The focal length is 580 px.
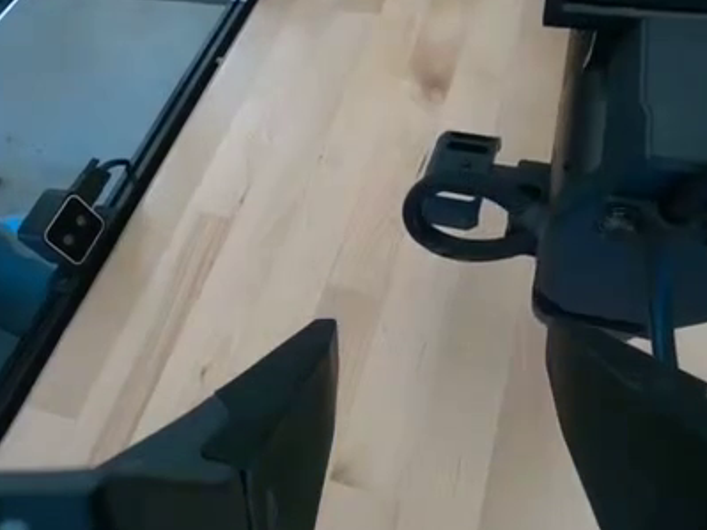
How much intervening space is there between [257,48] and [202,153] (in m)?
0.136

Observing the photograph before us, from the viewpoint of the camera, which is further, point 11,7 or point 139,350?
point 11,7

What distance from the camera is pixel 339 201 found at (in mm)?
470

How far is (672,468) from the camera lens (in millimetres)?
70

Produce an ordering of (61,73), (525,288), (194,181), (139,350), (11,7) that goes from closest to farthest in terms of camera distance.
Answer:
1. (525,288)
2. (139,350)
3. (194,181)
4. (61,73)
5. (11,7)

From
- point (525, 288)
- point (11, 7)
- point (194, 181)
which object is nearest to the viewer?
point (525, 288)

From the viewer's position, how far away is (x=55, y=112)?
190.8 cm

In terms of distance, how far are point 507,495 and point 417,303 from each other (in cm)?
14.0

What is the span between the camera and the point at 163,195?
507 mm

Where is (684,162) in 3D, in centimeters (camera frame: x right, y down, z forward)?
(7.6, -2.4, 12.5)

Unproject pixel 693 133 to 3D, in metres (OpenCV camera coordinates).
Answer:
(0.080, -0.031, 0.128)

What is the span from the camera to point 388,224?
0.451 meters

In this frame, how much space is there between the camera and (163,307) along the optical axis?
45.1cm

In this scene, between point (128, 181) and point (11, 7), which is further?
point (11, 7)

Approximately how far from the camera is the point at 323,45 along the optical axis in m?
0.567

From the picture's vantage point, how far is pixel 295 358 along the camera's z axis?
0.283 ft

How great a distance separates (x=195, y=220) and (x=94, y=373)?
0.457 ft

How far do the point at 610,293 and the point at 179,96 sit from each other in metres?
0.496

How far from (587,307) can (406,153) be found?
329mm

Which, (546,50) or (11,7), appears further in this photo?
(11,7)

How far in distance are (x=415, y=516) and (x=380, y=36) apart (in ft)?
1.416

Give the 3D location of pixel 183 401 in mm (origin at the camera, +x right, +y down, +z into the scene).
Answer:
(-117, 94, 411)

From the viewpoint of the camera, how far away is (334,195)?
0.474m
